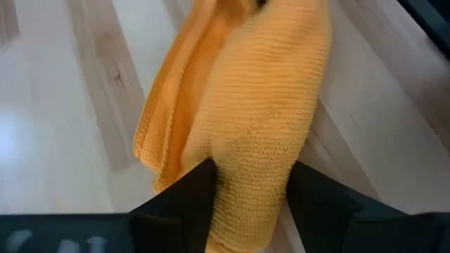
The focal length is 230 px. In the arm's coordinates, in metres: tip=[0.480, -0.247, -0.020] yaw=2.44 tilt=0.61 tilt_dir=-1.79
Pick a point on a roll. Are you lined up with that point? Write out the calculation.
Roll: pixel (246, 105)
Where the gripper would land if lowered vertically: (248, 168)
Gap right in the picture ≈ 0.002 m
Gap up in the picture ≈ 0.027 m
Picture right, in the arm's axes = (cos(yaw), sin(yaw)) = (cos(2.44), sin(2.44)) = (-0.764, 0.645)
Picture up, in the arm's axes = (-sin(yaw), cos(yaw)) = (-0.645, -0.764)
Move = gap right × picture right + gap up × picture up = 0.002 × (-0.764, 0.645) + 0.027 × (-0.645, -0.764) = (-0.019, -0.019) m
Goal = tip + move = (0.480, -0.247) + (-0.019, -0.019) = (0.461, -0.266) m
Length of the move = √((-0.019)² + (-0.019)²) = 0.027 m
Lined up (within 0.02 m)? 0.027 ≥ 0.02, so no
